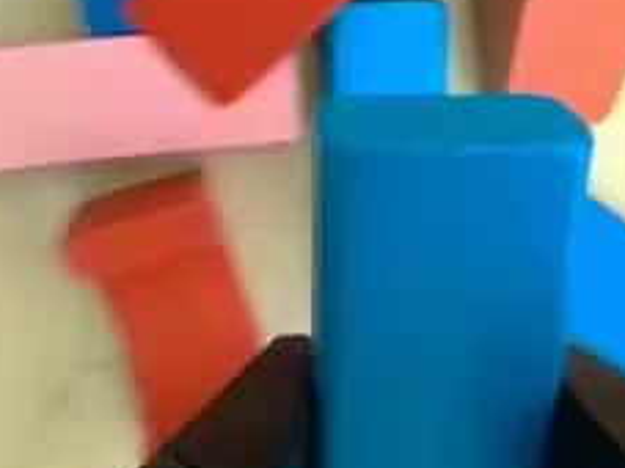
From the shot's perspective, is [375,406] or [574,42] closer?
[375,406]

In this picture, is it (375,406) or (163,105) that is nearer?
(375,406)

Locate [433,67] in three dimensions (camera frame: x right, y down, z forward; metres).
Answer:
(0.025, -0.034, 0.181)

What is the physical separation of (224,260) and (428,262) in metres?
0.109

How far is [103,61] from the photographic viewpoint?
0.178 metres

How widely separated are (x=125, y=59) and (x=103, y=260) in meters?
0.040

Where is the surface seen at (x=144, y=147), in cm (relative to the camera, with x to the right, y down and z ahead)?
(-3.4, -1.8, 18.4)

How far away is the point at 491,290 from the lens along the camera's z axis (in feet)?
0.274

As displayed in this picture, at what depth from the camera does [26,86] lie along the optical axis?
0.586ft

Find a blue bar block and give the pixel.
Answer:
(439, 323)

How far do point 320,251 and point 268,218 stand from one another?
4.86 inches

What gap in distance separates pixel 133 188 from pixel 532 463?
0.412ft

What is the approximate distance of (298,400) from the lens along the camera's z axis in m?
0.086

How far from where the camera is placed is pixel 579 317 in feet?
0.673

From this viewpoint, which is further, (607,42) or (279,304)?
(279,304)

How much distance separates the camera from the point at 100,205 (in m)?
0.190

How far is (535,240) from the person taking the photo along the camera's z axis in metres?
0.082

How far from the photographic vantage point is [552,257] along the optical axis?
0.082 metres
